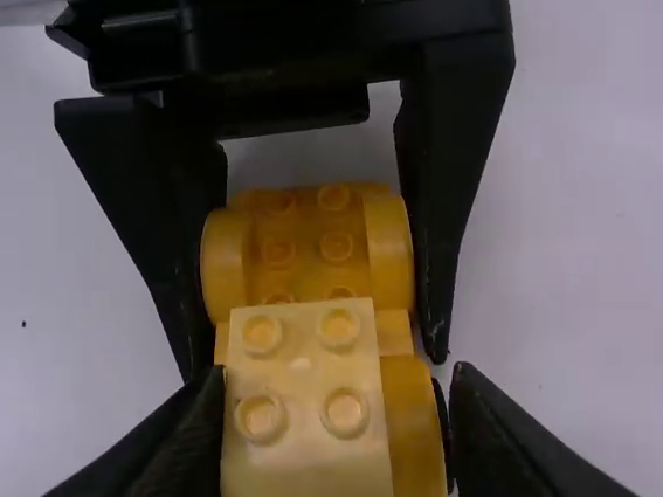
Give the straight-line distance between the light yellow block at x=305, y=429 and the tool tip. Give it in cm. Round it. 1
